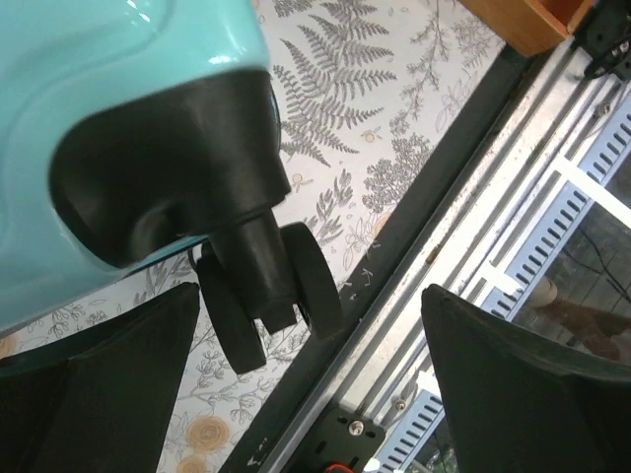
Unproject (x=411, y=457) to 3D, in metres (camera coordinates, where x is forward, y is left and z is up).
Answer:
(0.403, -0.099, -0.229)

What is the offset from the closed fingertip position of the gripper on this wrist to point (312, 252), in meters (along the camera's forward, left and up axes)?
(0.004, -0.001, 0.014)

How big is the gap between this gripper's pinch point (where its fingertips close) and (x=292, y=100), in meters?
0.223

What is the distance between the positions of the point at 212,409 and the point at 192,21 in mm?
346

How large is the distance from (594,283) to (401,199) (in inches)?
9.22

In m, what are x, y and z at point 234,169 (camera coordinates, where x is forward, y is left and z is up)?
(0.117, 0.026, 0.022)

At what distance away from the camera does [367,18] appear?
0.321 metres

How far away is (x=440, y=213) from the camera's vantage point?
366 mm

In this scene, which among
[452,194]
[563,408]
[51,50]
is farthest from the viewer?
[452,194]

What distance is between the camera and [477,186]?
0.364 m

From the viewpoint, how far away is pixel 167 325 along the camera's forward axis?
0.117 meters

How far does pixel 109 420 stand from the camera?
85 millimetres

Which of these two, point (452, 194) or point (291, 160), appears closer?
point (291, 160)

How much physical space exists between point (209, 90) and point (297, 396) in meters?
0.341

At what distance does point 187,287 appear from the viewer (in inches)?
5.51

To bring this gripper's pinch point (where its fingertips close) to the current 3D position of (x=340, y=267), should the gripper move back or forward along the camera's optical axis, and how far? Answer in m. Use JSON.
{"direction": "forward", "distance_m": 0.207}

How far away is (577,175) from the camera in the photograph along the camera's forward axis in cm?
37.7

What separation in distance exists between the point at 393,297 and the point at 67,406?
0.323m

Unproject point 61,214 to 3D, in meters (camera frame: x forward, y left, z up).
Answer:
(0.108, 0.073, 0.008)

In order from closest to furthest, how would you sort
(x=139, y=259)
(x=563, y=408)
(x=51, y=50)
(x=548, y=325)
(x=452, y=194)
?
(x=563, y=408) → (x=51, y=50) → (x=139, y=259) → (x=452, y=194) → (x=548, y=325)

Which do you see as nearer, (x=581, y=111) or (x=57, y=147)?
(x=57, y=147)

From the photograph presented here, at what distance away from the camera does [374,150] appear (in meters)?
0.342

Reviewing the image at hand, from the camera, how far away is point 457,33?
335mm

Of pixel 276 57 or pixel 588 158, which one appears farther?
pixel 588 158

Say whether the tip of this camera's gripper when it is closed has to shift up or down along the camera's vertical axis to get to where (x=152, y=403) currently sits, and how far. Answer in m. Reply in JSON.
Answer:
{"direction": "down", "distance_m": 0.027}

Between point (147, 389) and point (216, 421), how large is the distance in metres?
0.296

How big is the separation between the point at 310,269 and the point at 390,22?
0.272m
